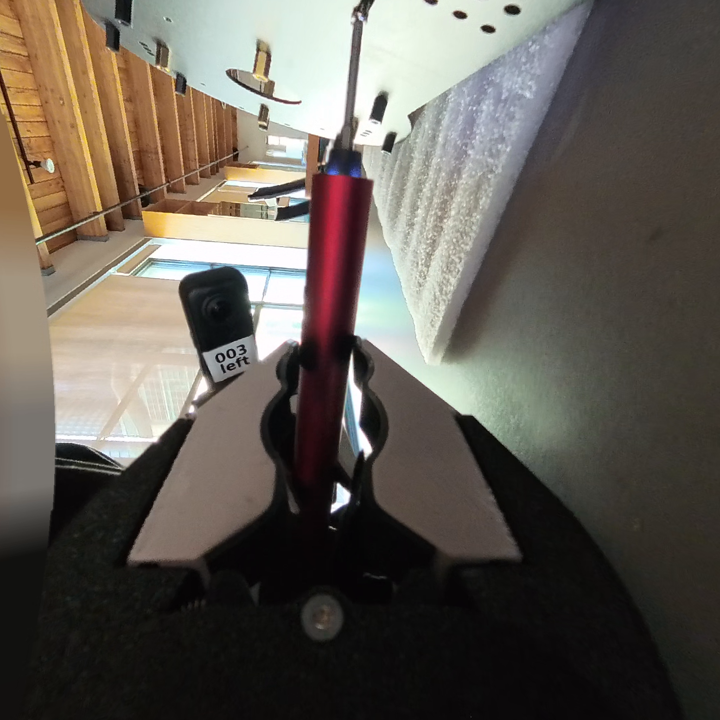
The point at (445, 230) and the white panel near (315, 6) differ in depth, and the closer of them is the white panel near (315, 6).
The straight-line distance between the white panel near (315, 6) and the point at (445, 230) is 3.2 in.
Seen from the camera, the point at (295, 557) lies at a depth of 6.1 in.
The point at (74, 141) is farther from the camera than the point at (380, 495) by 147.8 in.
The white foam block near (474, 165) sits 5.3 in from the camera.
